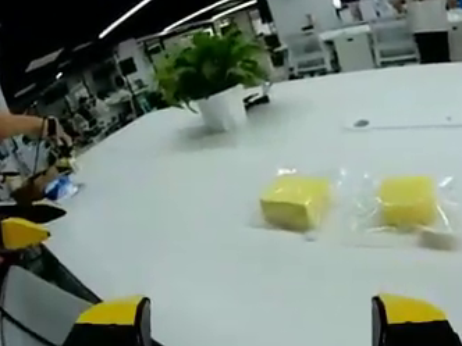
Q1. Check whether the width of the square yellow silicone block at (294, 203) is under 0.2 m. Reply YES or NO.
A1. YES

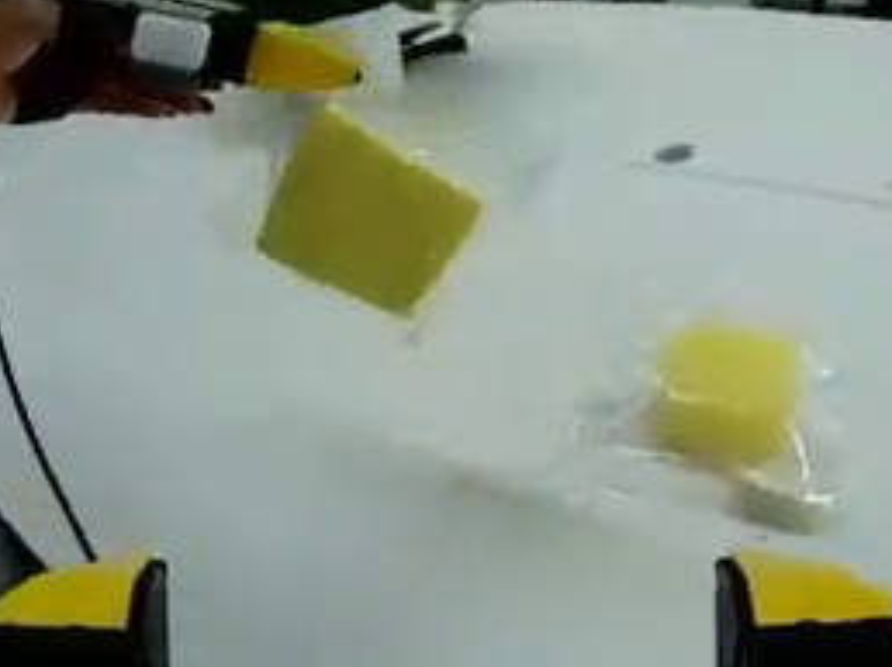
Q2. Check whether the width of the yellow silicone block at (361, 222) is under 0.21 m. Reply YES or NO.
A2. YES

